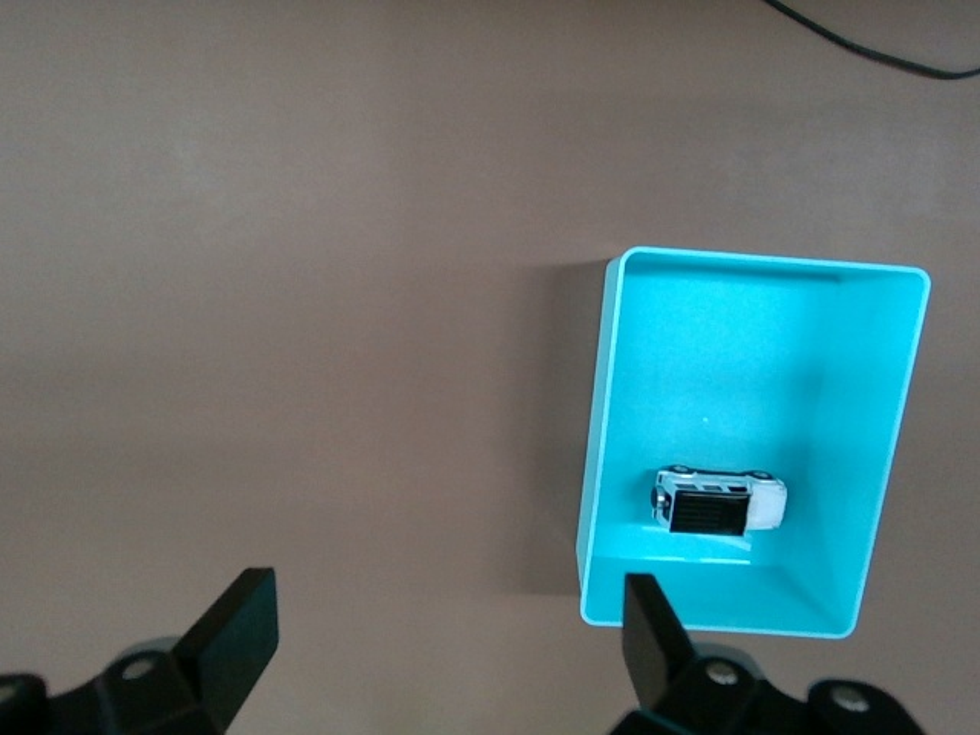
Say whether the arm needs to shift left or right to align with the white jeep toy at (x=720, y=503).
right
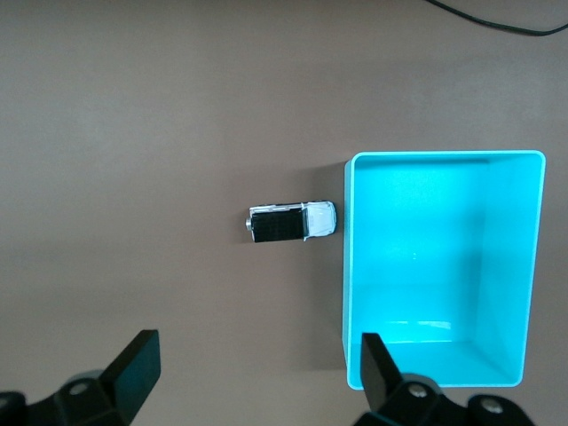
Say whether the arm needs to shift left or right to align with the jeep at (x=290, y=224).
right
